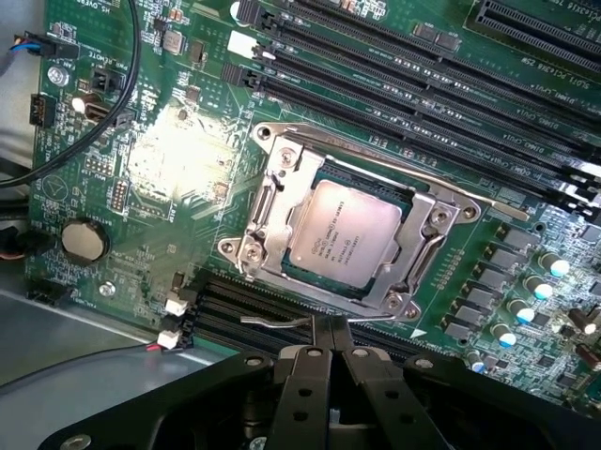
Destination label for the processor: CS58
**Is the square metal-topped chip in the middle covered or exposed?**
The chip's top is exposed, with a metal frame around it.

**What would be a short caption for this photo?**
Robot gripper over a computer motherboard

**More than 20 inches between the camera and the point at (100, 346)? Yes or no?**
No

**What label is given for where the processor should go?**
The processor should go to CS58.

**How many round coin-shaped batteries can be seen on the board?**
There is one round coin-shaped battery.

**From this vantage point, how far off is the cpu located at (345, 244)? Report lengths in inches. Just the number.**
6.3

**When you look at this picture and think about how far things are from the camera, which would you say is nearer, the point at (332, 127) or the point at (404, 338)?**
point at (332, 127)

